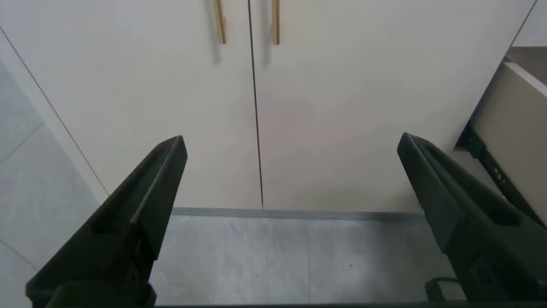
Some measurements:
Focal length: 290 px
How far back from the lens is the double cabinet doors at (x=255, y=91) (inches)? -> I'd say 20.1 in.
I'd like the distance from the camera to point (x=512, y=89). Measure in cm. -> About 47.6 cm.
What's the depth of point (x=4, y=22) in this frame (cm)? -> Looks like 43.3 cm.
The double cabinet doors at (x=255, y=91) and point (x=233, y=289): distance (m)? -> Looks like 0.475 m.
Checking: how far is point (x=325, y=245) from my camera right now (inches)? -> I'd estimate 30.3 in.
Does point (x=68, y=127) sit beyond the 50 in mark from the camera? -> No.
